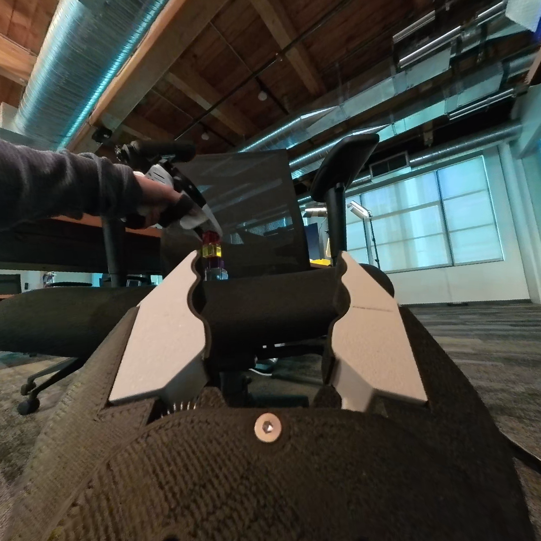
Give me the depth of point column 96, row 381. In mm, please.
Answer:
63 mm
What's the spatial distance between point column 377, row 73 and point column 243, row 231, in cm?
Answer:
326.8 cm
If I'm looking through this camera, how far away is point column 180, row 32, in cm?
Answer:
206.9 cm
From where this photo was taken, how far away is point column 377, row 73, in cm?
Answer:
271.0 cm
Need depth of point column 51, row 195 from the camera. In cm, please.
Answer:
23.3 cm
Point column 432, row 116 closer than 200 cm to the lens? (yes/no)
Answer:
no
